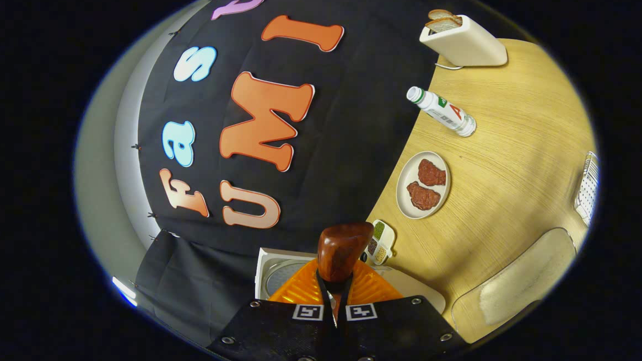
**Question:** I need to know: is the plate seen at x=422, y=185 nearer the camera than the bottle seen at x=441, y=111 is?
**Answer:** no

**Question:** What's the distance between the wooden spoon seen at x=339, y=251 and the bottle seen at x=441, y=111?
**Answer:** 34.9 cm

**Question:** Estimate the distance from the camera to the small divided dish seen at x=379, y=243.
**Answer:** 58.5 cm

**Question:** What's the depth to the wooden spoon seen at x=339, y=251?
**Answer:** 8.6 cm

